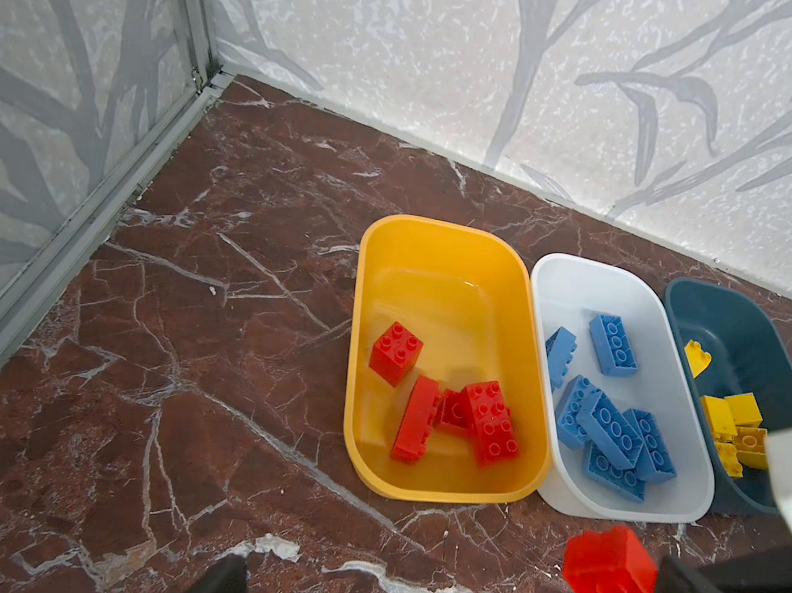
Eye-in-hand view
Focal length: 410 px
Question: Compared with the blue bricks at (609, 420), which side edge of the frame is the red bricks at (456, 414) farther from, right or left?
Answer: right

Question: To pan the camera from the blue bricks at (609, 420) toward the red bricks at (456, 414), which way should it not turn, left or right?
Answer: right

